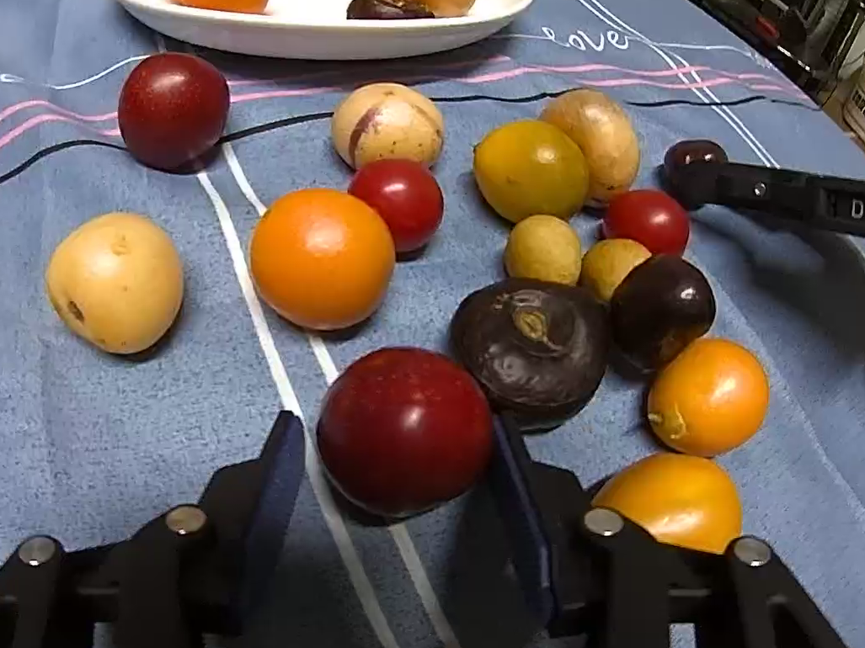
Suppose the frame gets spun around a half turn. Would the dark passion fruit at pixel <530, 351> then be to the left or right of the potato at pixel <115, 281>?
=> Left.
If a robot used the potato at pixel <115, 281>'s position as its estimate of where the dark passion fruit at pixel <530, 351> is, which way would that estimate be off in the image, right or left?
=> Left.
